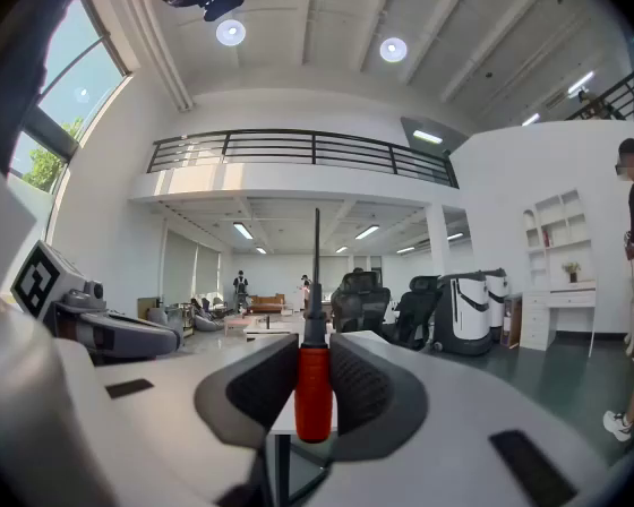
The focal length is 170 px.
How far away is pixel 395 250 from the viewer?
584.7 centimetres

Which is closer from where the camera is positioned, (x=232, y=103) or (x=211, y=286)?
(x=232, y=103)

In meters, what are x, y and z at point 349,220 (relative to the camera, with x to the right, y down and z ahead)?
(0.818, -0.846, 4.216)

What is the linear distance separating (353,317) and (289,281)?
16.382ft

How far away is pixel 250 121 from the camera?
8.887ft

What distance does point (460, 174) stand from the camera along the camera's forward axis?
2785 millimetres

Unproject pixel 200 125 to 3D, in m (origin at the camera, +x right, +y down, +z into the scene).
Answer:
(-2.366, -2.596, 2.546)

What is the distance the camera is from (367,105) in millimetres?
3185

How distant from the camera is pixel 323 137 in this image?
280.2 cm

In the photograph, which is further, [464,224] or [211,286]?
[211,286]

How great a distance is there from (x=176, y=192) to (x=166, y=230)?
1596mm

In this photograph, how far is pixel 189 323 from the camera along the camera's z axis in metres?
3.781

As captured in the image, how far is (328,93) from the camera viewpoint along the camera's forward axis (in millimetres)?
3005

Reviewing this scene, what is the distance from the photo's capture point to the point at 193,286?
14.563 feet

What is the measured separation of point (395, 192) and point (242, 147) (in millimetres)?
2732

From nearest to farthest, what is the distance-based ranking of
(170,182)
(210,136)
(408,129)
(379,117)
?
(170,182)
(210,136)
(379,117)
(408,129)

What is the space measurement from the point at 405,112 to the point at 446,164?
1681 millimetres
